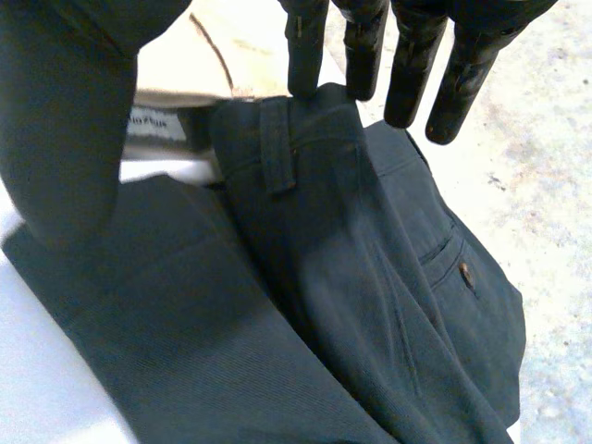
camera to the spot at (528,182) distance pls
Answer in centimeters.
Approx. 52.5 centimeters.

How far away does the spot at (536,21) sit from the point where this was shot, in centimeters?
Approx. 49.8 centimeters.

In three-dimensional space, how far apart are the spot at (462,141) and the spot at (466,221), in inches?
Approx. 5.0 inches.

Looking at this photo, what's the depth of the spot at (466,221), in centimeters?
Approx. 57.4 centimeters.

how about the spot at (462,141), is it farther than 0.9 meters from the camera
No.

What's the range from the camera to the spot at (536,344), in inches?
Approx. 21.4 inches.

